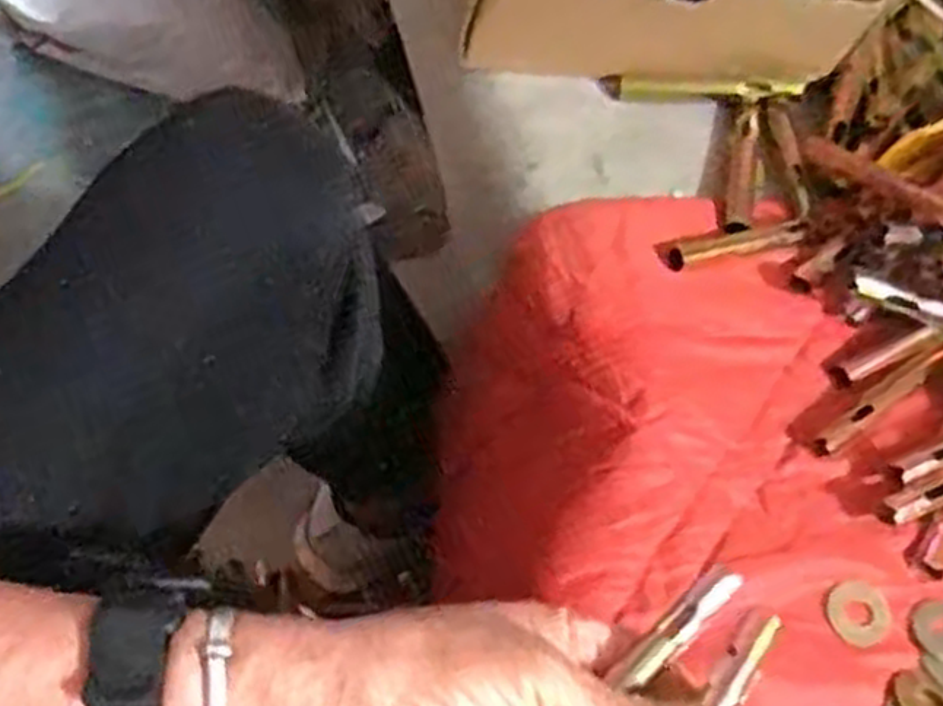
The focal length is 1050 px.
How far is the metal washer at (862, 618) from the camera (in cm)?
39.4
